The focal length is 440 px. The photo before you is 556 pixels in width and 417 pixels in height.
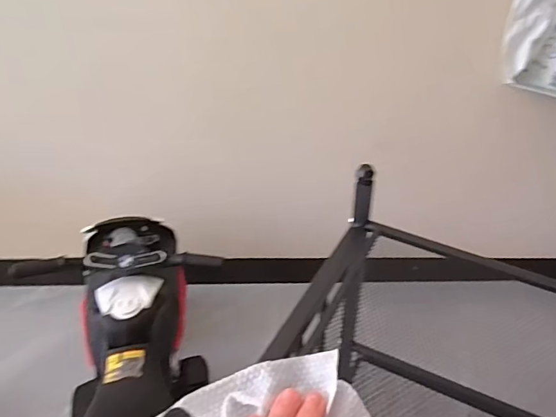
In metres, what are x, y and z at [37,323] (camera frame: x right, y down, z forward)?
(-0.647, 0.309, 1.358)

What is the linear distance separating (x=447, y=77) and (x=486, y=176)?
38.0cm

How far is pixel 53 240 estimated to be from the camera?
170.2cm

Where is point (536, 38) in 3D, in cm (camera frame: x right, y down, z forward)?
(59.6, -39.3, 92.0)

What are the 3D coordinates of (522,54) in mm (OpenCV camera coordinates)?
(574, -361, 941)

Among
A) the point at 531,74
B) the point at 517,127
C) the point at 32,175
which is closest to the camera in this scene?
the point at 531,74

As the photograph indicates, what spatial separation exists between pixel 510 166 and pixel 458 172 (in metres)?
0.17

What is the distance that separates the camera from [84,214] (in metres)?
1.61

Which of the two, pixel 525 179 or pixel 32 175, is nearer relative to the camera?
pixel 525 179

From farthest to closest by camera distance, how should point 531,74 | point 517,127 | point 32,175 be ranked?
point 32,175 > point 517,127 > point 531,74

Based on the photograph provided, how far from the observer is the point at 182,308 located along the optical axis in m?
1.02

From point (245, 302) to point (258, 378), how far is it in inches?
42.18

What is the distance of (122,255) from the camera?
0.92 meters

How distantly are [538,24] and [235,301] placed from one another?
1089 millimetres

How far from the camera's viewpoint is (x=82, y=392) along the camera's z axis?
1.01 meters

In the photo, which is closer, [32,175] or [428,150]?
[428,150]

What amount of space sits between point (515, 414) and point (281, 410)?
14.16 inches

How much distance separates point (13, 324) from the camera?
133.0 cm

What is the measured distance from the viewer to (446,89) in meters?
1.35

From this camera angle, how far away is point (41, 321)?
4.479 feet

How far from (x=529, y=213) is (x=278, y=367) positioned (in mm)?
1476

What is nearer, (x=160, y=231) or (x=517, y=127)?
(x=160, y=231)

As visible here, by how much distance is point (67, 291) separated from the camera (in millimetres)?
1427
